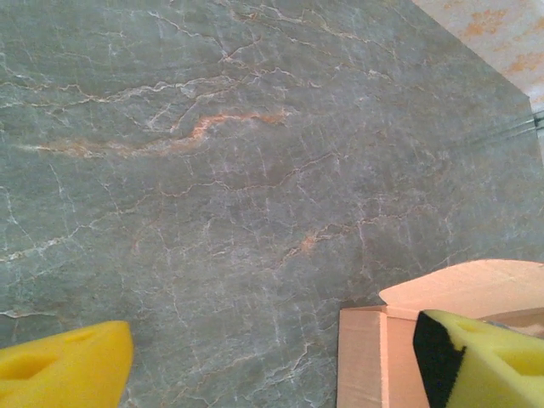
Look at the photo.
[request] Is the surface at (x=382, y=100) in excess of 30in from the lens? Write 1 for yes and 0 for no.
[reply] 0
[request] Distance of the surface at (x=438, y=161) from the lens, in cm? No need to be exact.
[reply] It's 39cm away.
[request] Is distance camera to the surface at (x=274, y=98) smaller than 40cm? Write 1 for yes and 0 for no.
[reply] 1
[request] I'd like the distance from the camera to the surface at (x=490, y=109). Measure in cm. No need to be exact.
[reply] 52cm from the camera.
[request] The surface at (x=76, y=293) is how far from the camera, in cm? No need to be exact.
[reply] Approximately 16cm.
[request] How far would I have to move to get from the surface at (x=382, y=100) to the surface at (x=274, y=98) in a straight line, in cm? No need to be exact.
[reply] They're about 14cm apart.
